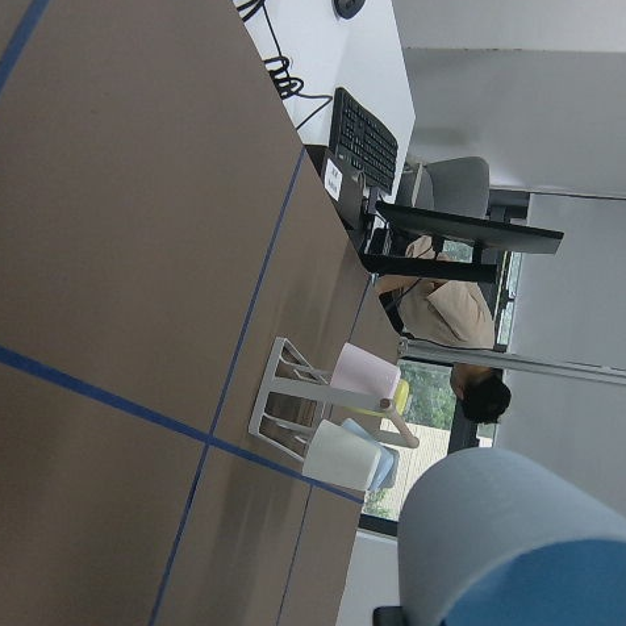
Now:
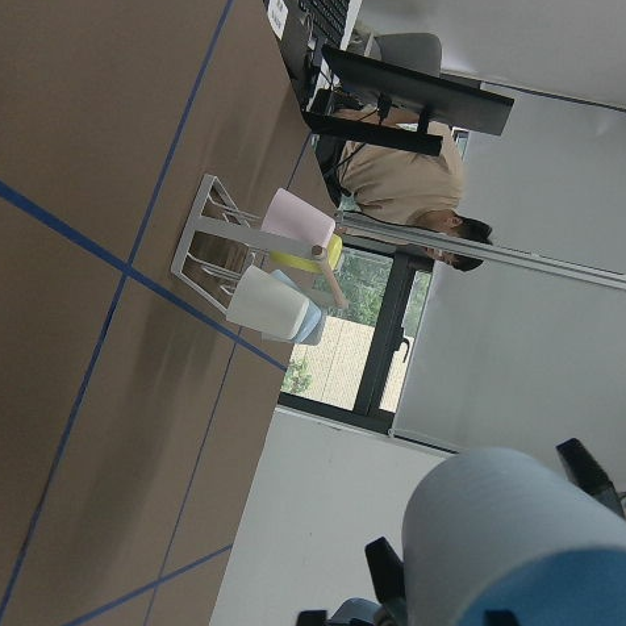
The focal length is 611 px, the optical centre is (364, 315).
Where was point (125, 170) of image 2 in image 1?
[205, 351]
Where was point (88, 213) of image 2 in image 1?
[174, 397]
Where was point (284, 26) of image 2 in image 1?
[340, 188]
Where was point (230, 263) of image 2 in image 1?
[303, 413]
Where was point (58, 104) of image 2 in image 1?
[148, 311]
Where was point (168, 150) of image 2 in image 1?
[243, 325]
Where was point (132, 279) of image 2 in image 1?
[214, 447]
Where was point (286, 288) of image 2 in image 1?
[358, 440]
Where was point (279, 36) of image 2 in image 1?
[336, 198]
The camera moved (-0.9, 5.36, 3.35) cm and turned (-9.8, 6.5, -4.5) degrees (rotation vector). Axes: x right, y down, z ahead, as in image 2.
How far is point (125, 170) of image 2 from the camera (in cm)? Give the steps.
Match in image 1: (205, 351)
Lens distortion: small
With the camera's turn undone = (205, 351) rotated by (9.8, -6.5, 4.5) degrees = (129, 230)
Disparity in y = 230 − 170 = 60 px
Pixels from centre = 230 − 315 = -85 px
Depth = (focal length × move down − pixels from centre × move ahead) ÷ disparity = (611 × 5.36 − (-85) × 3.35) ÷ 60 = (3274.96 − (-284.75)) ÷ 60 = 3559.71 ÷ 60 = 59.3 cm
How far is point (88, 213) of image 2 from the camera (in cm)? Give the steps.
Match in image 1: (174, 397)
Lens distortion: small
With the camera's turn undone = (174, 397) rotated by (9.8, -6.5, 4.5) degrees = (94, 275)
Disparity in y = 275 − 213 = 62 px
Pixels from centre = 275 − 315 = -40 px
Depth = (focal length × move down − pixels from centre × move ahead) ÷ disparity = (611 × 5.36 − (-40) × 3.35) ÷ 62 = (3274.96 − (-134)) ÷ 62 = 3408.96 ÷ 62 = 55.0 cm
